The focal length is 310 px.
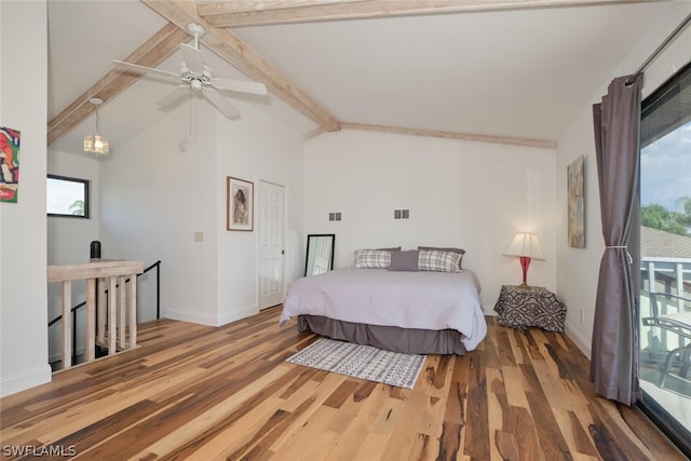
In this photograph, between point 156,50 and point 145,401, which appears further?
point 156,50

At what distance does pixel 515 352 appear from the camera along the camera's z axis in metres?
2.97

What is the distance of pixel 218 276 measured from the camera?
3889mm

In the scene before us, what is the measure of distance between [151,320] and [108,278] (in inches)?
63.6

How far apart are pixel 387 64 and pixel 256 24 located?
1.16 m

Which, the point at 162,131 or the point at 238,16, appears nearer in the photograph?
the point at 238,16

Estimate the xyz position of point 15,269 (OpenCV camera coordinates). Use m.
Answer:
(-2.34, 0.28, 2.20)

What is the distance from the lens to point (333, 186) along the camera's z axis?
5.51 metres

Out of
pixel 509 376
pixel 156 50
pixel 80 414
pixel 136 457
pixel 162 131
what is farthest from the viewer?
pixel 162 131

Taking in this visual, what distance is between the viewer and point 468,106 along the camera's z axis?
136 inches

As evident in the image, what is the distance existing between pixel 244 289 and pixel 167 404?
7.52ft

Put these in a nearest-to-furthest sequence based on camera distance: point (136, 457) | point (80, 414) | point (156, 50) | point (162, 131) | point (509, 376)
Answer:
point (136, 457)
point (80, 414)
point (509, 376)
point (156, 50)
point (162, 131)

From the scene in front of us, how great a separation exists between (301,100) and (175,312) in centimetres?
327

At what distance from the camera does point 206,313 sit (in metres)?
3.94

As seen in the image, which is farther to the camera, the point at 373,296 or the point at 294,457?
the point at 373,296

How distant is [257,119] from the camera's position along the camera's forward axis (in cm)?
452

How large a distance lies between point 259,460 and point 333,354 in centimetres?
140

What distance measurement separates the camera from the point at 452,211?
472 cm

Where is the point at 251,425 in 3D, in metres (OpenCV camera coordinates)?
(-0.55, 1.14, 1.81)

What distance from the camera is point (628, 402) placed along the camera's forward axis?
6.37ft

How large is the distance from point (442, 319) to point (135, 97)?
4.32m

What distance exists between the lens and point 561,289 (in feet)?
12.7

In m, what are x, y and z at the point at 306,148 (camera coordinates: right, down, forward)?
(-0.73, -1.51, 5.73)
